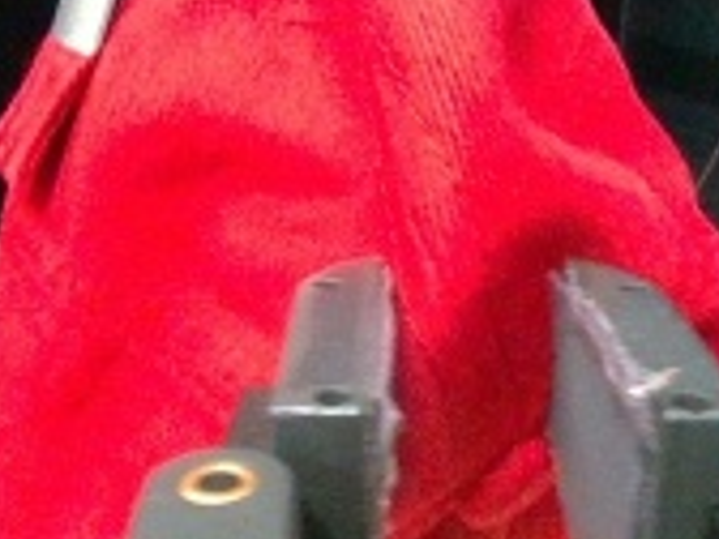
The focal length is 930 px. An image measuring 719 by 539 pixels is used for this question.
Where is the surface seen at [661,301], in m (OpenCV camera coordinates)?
(0.030, 0.003, 0.091)

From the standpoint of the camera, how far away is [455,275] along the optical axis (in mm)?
97

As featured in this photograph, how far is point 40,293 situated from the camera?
140mm

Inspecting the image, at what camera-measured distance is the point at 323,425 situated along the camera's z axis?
72 mm

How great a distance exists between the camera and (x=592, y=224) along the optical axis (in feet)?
0.34

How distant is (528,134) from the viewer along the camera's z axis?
0.322 feet

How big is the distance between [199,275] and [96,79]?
3.2cm

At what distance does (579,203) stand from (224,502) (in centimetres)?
5.4

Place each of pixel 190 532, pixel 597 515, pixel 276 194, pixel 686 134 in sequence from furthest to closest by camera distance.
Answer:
pixel 686 134 > pixel 276 194 > pixel 597 515 > pixel 190 532

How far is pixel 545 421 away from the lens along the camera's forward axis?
0.358 ft

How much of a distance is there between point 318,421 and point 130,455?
76 millimetres

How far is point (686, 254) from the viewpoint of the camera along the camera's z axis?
11.2 centimetres

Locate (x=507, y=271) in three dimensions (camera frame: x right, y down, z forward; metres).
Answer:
(0.016, 0.000, 0.100)

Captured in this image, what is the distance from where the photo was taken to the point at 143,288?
136 mm

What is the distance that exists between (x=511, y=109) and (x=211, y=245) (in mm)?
51

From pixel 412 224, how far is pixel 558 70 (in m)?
0.04

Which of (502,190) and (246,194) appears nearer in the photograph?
(502,190)

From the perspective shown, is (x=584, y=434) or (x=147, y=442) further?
(x=147, y=442)

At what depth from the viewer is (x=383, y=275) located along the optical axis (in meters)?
0.10

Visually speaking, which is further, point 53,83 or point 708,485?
point 53,83

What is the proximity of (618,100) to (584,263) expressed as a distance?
1.37 inches

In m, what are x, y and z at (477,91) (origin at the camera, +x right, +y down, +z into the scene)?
(0.012, -0.018, 0.097)

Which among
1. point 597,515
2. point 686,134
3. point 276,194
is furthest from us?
point 686,134
